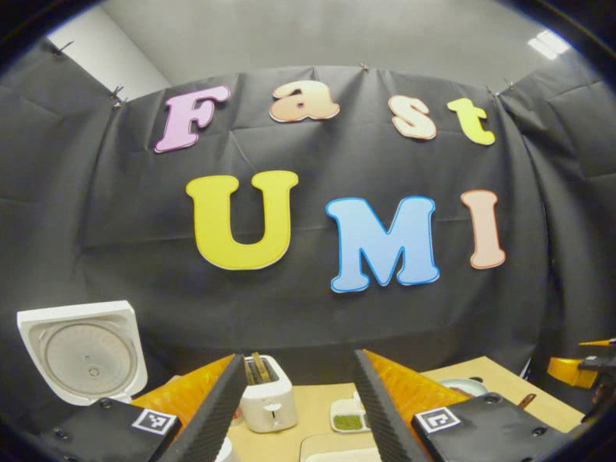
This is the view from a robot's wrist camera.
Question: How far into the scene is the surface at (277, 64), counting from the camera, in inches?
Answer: around 71.8 inches

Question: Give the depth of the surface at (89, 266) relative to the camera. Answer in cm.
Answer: around 68.8 centimetres

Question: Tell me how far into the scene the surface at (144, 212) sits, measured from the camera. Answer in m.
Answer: around 0.753 metres

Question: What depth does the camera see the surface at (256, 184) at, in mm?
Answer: around 783 millimetres

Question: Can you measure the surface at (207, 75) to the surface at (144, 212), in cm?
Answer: around 212.1 centimetres

